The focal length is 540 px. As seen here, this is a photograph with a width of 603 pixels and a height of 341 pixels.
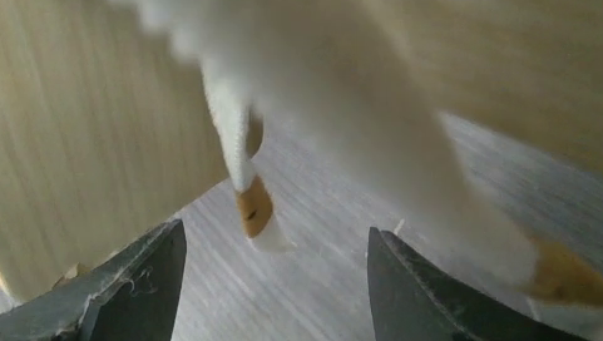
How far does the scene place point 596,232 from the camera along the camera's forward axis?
0.708ft

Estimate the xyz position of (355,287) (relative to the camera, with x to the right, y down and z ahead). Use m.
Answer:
(0.021, 0.047, 0.216)

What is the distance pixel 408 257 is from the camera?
0.115 metres

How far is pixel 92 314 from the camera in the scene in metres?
0.081

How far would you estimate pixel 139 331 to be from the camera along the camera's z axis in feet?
0.336

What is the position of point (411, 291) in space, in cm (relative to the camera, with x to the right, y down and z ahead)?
(2.0, 2.2, 9.7)

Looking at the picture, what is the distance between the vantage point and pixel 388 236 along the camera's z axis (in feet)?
0.428

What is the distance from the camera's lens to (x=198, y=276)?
23.2 cm

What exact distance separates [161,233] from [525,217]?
0.523 ft

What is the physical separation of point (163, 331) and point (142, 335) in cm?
1.9

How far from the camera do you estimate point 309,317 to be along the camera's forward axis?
21.1 cm

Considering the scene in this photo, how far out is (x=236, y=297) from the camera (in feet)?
0.727

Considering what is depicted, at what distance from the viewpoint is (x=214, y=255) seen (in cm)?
23.8

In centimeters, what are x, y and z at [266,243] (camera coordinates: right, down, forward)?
(-1.6, 3.2, 23.8)
